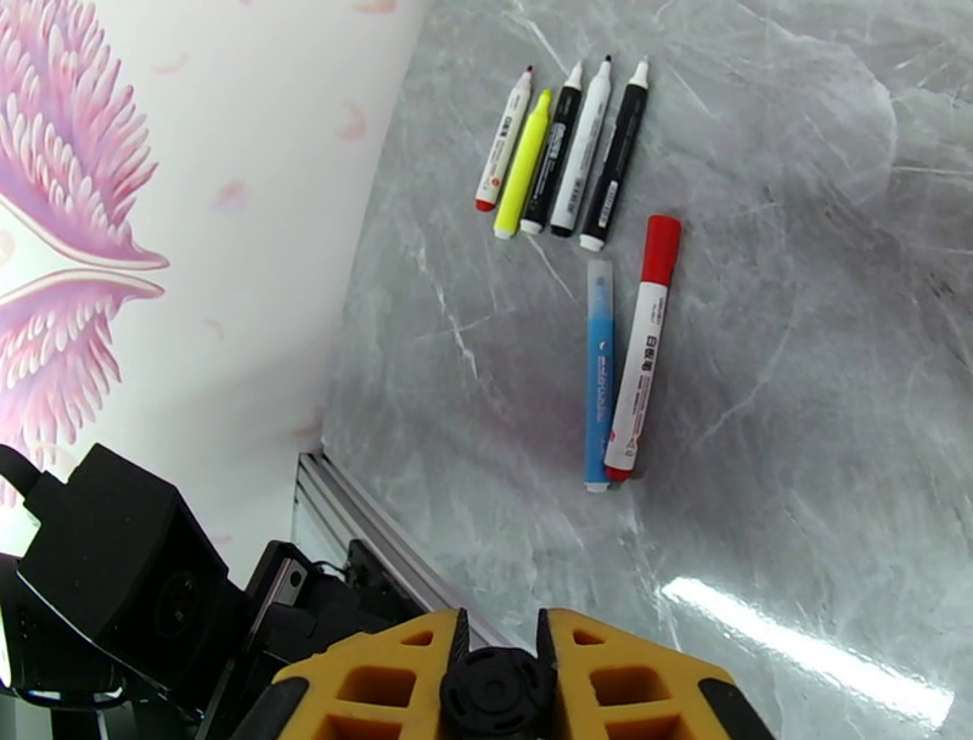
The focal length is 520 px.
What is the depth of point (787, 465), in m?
0.207
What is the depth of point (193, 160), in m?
0.497
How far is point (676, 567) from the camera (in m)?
0.246
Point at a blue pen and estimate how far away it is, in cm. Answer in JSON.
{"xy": [600, 268], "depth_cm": 29.4}
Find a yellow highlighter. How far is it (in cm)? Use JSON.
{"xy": [528, 150], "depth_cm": 34.9}
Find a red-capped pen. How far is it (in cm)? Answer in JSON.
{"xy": [663, 233], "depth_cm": 25.8}
